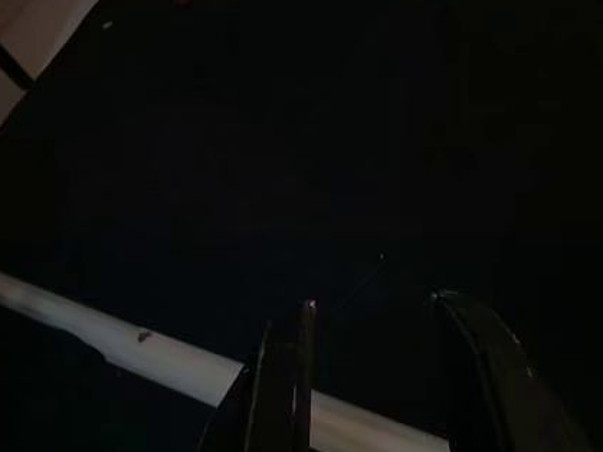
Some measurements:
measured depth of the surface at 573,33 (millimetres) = 967
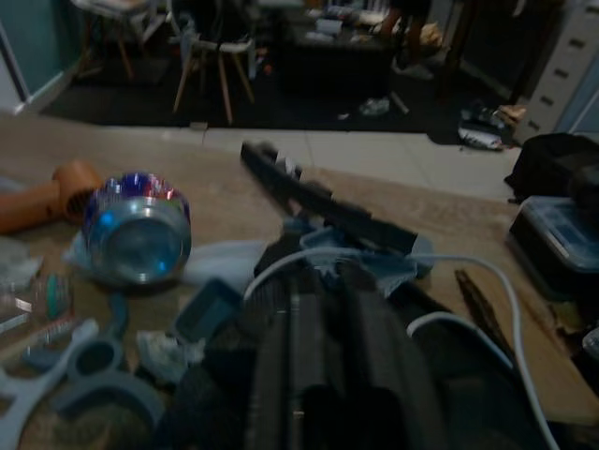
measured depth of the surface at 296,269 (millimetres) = 214
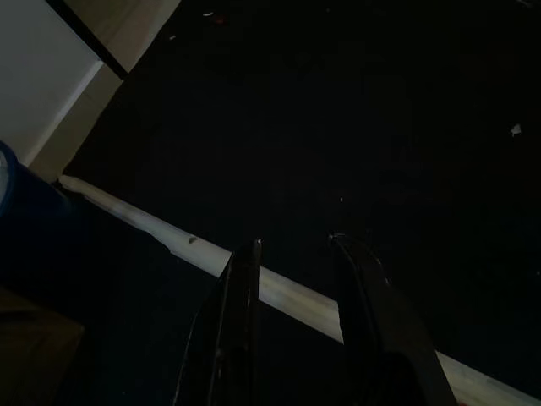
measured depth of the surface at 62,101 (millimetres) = 961
